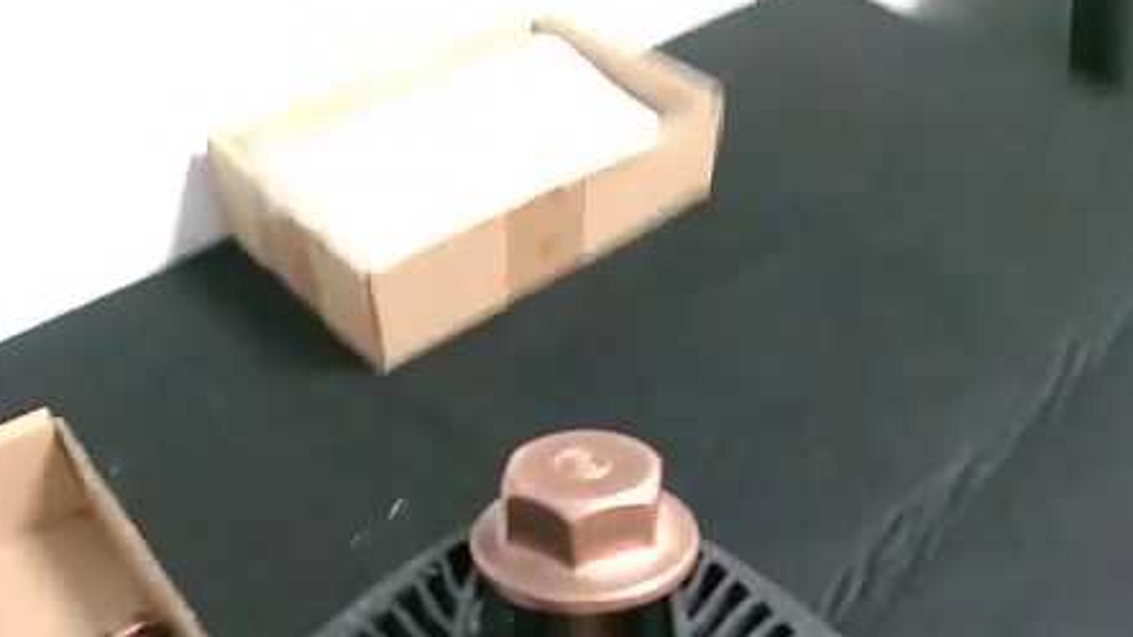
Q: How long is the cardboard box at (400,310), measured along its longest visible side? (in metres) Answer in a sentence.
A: The longest side of the cardboard box at (400,310) is approximately 0.202 metres.
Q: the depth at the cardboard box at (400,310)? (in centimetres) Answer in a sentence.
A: The cardboard box at (400,310) sits 42.2 centimetres from the camera.
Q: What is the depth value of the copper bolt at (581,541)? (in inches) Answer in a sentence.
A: The camera is separated from the copper bolt at (581,541) by 4.3 inches.
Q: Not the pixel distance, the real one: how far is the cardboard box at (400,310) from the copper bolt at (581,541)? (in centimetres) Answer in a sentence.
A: The copper bolt at (581,541) lies at a distance from the cardboard box at (400,310) of about 32.7 centimetres.
